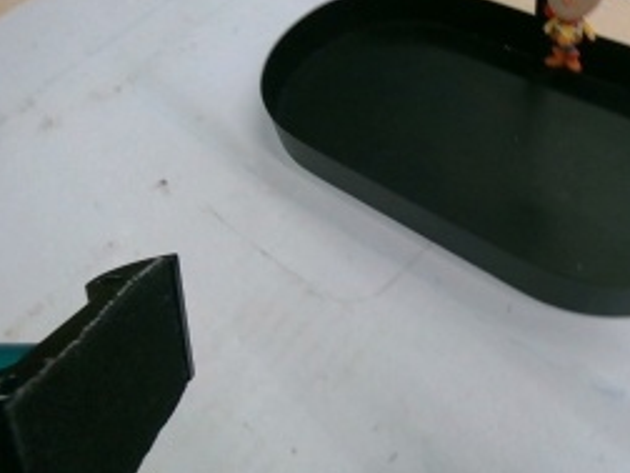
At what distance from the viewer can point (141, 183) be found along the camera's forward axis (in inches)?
14.22

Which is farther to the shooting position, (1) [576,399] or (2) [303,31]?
(2) [303,31]

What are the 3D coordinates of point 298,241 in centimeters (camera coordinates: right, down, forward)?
(-0.8, 0.3, 30.3)

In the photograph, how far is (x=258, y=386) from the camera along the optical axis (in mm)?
259

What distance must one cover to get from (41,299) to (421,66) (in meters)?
0.27

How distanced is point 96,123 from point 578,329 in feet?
1.14

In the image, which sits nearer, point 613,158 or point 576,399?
point 576,399

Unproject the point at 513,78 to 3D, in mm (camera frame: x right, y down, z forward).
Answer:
(126, -100, 332)

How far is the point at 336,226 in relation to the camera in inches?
11.93

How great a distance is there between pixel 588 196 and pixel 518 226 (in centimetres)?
4.2

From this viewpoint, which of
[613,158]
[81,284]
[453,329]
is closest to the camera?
[453,329]

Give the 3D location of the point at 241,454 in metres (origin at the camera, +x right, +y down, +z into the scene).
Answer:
(-0.032, 0.096, 0.243)

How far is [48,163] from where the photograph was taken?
0.40 metres

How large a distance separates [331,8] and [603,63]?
7.12 inches

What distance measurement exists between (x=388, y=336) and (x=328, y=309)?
3.4cm

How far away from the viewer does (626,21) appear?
36.6 centimetres

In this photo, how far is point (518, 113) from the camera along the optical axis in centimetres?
31.5

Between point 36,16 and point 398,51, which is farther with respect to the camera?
point 36,16

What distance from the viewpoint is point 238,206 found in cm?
32.8

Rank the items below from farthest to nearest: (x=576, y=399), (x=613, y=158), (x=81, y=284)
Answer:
(x=81, y=284), (x=613, y=158), (x=576, y=399)

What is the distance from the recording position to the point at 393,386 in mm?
245

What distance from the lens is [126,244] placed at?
0.34 metres

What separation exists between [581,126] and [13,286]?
0.34 metres
